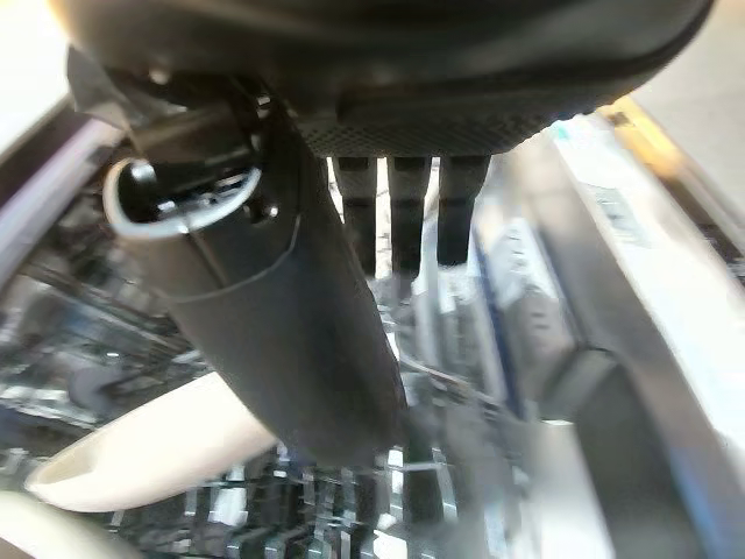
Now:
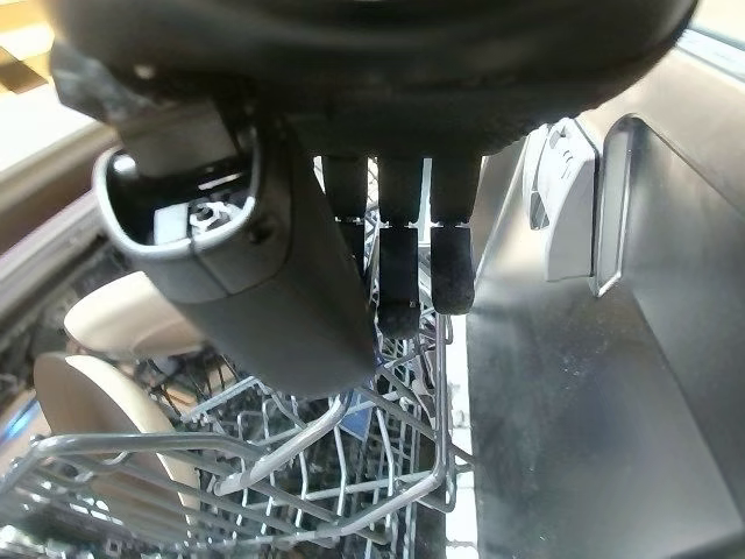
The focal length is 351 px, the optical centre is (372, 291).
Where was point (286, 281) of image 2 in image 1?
on the gripper
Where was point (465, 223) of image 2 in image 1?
moved
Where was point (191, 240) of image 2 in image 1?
moved
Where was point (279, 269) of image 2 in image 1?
on the gripper
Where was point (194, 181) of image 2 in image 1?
on the gripper
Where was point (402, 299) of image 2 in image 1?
moved
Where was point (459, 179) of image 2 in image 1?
on the gripper
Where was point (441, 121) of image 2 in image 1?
on the gripper
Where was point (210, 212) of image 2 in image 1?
moved
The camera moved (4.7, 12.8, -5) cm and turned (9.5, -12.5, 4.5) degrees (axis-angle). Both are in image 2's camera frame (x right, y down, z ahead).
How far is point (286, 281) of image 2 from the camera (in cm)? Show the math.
Same point in image 1: it moves with the camera, so can't triangulate
Depth ≈ 6.5 cm
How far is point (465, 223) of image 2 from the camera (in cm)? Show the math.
Same point in image 1: it moved, so can't triangulate
Depth ≈ 12.8 cm
